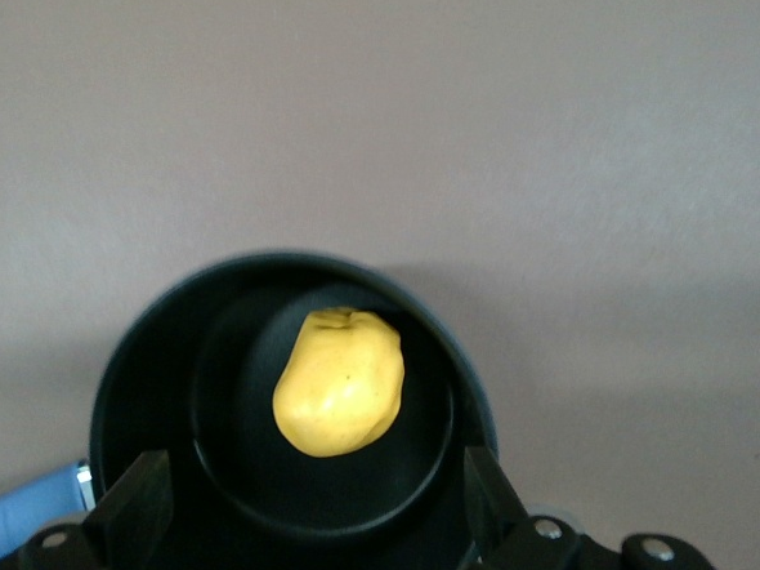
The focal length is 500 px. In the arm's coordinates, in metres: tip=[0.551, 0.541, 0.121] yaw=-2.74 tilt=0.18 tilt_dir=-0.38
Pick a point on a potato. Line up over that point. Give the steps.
Potato: at (338, 383)
Spot straight below the gripper: (338, 419)
Gap right in the image ≈ 0.000 m
Gap up in the image ≈ 0.014 m
Image right, in the arm's axes = (cos(yaw), sin(yaw)) = (cos(-2.74), sin(-2.74)) = (-0.920, -0.391)
Image up, in the arm's axes = (-sin(yaw), cos(yaw)) = (0.391, -0.920)
Move = gap right × image right + gap up × image up = 0.000 × (-0.920, -0.391) + 0.014 × (0.391, -0.920) = (0.005, -0.013) m
Goal = tip + move = (0.551, 0.541) + (0.005, -0.013) = (0.556, 0.528) m
Distance to move = √(0.005² + (-0.013)²) = 0.014 m
Lined up before moving (within 0.02 m)? 0.014 < 0.02, so yes
